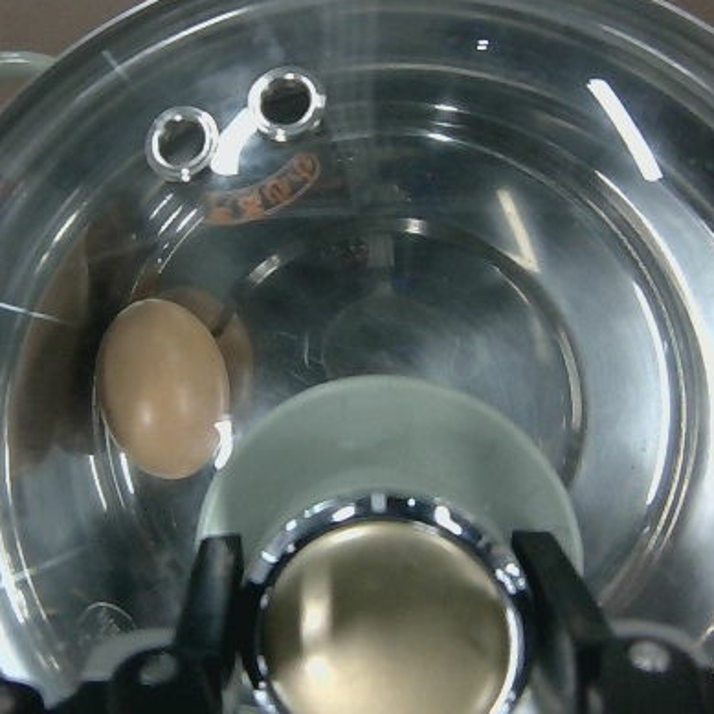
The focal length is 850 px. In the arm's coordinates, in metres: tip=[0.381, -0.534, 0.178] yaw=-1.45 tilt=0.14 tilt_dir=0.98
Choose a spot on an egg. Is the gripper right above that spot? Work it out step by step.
Egg: at (164, 391)
Spot straight below the gripper: (376, 586)
Error right in the picture ≈ -0.069 m
Error up in the picture ≈ 0.022 m
Picture right, in the arm's axes = (cos(yaw), sin(yaw)) = (cos(-1.45), sin(-1.45)) = (0.121, -0.993)
Picture up, in the arm's axes = (-sin(yaw), cos(yaw)) = (0.993, 0.121)
Move = error right × picture right + error up × picture up = -0.069 × (0.121, -0.993) + 0.022 × (0.993, 0.121) = (0.013, 0.071) m
Goal = tip + move = (0.381, -0.534) + (0.013, 0.071) = (0.394, -0.463) m
Distance to move = √(0.013² + 0.071²) = 0.072 m
Lined up (within 0.02 m)? 0.072 ≥ 0.02, so no
